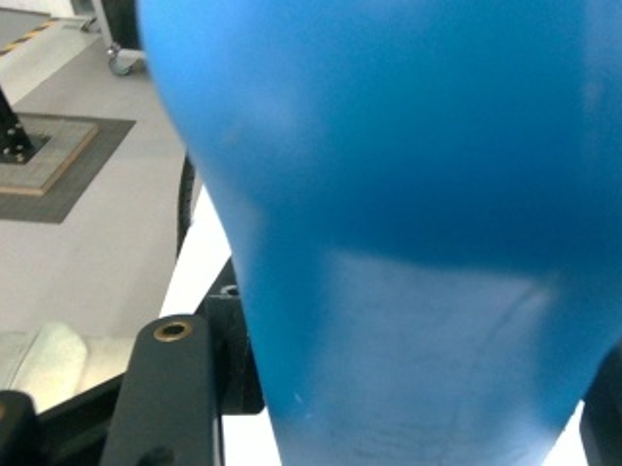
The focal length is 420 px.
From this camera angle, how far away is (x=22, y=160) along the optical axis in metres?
1.467

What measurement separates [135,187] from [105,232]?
8.33 inches

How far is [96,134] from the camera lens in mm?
1659

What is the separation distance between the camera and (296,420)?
0.074m

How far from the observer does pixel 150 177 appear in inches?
58.46

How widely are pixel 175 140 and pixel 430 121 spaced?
173.4 centimetres

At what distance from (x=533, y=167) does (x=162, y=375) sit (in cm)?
5.9

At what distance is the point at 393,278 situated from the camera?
44 millimetres

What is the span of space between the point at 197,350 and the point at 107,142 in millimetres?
1755

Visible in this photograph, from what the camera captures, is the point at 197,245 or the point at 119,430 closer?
the point at 119,430

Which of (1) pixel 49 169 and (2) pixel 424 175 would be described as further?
(1) pixel 49 169

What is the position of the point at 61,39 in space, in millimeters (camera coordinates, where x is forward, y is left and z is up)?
(2264, 1282, 999)

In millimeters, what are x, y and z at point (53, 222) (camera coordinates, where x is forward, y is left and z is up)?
(1319, 768, 32)

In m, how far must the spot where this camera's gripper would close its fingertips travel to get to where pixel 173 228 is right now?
1.277

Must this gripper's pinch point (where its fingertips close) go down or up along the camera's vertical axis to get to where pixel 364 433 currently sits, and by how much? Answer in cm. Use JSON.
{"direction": "down", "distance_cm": 2.6}

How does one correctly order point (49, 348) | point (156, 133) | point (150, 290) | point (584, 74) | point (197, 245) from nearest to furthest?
point (584, 74)
point (197, 245)
point (49, 348)
point (150, 290)
point (156, 133)

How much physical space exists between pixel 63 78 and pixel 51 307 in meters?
1.331

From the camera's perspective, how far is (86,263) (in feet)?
3.968

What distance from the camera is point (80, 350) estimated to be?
410mm

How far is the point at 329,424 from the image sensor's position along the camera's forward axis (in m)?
0.069

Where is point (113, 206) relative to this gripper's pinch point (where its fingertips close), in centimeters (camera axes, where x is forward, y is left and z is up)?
(126.2, 63.4, 8.9)

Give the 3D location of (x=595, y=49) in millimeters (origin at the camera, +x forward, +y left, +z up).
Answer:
(30, -21, 14)

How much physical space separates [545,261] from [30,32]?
2908 mm

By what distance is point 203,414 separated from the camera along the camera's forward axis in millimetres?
59

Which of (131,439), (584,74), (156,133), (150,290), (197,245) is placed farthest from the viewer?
(156,133)

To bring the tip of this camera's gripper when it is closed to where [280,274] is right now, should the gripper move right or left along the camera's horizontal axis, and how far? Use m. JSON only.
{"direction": "left", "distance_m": 0.021}

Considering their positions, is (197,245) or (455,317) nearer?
(455,317)
